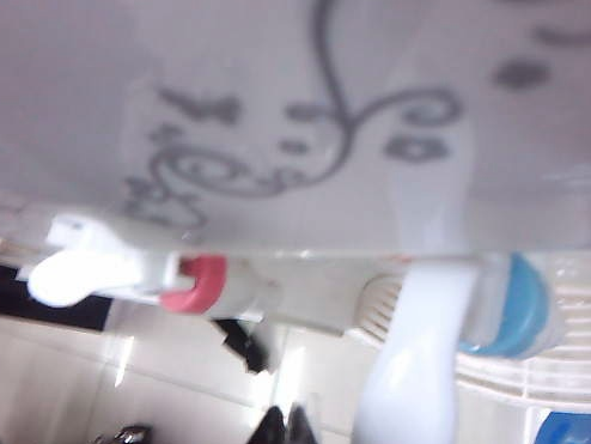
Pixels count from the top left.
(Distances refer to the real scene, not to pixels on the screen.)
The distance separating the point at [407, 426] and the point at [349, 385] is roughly 1001 millimetres.
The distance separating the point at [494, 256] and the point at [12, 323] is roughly 2160 millimetres.
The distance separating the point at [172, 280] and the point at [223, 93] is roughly 133 millimetres.
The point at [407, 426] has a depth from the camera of 93 millimetres.
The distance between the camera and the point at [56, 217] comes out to 117 millimetres.
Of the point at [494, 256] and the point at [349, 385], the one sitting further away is the point at [349, 385].
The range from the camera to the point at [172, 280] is 173 millimetres.
